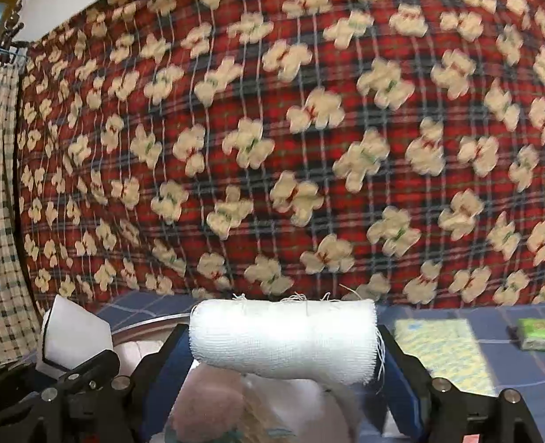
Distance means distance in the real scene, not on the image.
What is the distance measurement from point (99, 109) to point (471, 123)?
0.651 metres

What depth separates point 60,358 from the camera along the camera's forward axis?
114 millimetres

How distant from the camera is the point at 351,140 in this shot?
0.339m

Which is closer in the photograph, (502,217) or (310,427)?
(310,427)

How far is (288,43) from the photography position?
13.46 inches

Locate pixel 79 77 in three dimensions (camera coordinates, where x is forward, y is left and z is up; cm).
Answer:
(44.5, 44.4, 35.3)

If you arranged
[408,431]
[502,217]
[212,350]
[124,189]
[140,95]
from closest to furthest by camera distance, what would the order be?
[408,431] → [212,350] → [502,217] → [140,95] → [124,189]

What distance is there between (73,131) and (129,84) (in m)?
0.198

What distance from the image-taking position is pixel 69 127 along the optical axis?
1.557 ft

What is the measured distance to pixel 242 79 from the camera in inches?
14.04

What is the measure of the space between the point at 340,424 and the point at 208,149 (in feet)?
1.251

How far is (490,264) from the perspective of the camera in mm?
331

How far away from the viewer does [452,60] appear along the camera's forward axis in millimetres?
273

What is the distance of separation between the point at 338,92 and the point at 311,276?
0.889 feet

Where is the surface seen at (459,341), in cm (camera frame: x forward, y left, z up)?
(19.7, -18.2, -11.0)

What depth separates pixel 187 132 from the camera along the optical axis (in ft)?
1.304

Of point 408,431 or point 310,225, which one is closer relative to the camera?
point 408,431

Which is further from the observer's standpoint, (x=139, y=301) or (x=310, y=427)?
(x=139, y=301)

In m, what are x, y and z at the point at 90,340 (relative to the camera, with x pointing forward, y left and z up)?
(0.139, 0.123, -0.075)

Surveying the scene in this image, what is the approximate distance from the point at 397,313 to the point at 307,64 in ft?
1.263

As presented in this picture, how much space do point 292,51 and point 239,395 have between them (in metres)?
0.412

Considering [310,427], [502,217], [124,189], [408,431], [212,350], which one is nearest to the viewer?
[408,431]

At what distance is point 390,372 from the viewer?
79 millimetres
